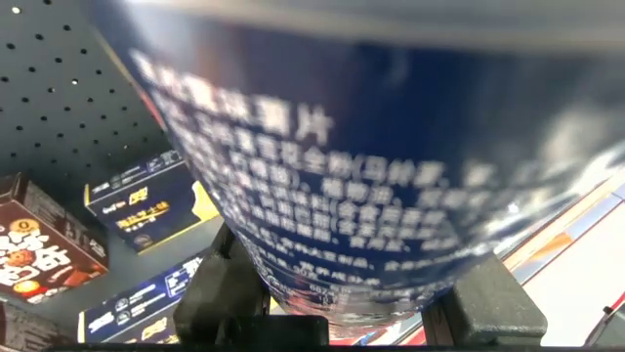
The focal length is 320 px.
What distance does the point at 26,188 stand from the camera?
1.030 ft

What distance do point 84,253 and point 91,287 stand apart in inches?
1.67

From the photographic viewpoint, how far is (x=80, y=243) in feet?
1.08

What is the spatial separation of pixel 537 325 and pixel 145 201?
347 mm

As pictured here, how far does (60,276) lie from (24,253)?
43mm

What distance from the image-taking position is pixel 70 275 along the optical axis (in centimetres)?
33.8

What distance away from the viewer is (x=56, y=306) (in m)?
0.34

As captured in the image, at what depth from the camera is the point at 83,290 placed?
0.34 m

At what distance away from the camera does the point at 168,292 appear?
265 mm

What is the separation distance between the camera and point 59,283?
33.8 cm

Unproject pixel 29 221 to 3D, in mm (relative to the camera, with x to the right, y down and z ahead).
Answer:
(-260, 37, 293)

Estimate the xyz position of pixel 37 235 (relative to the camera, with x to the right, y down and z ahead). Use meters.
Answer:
(-0.259, 0.051, 0.301)

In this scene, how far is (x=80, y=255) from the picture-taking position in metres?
0.33

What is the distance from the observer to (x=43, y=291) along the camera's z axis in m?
0.34

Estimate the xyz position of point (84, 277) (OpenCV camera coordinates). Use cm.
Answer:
(-24.7, 10.5, 34.6)
